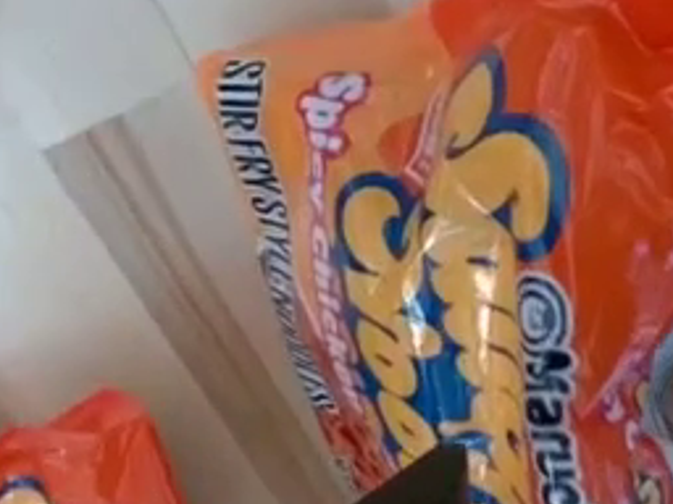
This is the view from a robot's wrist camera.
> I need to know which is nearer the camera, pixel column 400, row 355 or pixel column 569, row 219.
When pixel column 400, row 355 and pixel column 569, row 219 are compared by distance to the camera, the closer is pixel column 569, row 219.
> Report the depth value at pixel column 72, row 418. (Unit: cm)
Looking through the camera, pixel column 72, row 418 is about 21.4 centimeters away.
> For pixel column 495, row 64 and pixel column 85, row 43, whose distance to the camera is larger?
Checking pixel column 495, row 64 against pixel column 85, row 43, the farther from the camera turns out to be pixel column 85, row 43.
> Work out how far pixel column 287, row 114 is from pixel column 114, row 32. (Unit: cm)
The estimated distance from pixel column 114, row 32 to pixel column 287, row 114 is 6.2 centimeters.
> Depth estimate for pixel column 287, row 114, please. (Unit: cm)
In camera coordinates, pixel column 287, row 114 has a depth of 15.6 centimeters.
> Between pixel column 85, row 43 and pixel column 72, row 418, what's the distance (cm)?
Taking depth into account, pixel column 85, row 43 and pixel column 72, row 418 are 8.4 centimeters apart.
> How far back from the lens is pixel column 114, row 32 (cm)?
The estimated depth of pixel column 114, row 32 from the camera is 20.0 centimeters.
